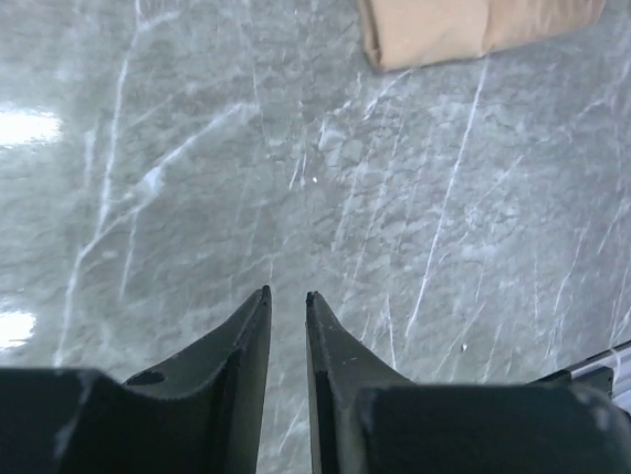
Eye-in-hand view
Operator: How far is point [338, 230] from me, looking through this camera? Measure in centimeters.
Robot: 35.7 centimeters
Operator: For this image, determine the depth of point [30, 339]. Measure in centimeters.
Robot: 25.8 centimeters
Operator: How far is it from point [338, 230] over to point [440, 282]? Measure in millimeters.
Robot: 129 millimeters
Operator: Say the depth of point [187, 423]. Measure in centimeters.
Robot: 5.0 centimeters
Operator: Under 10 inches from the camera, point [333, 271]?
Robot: Nope
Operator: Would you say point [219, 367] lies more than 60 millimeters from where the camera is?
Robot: Yep
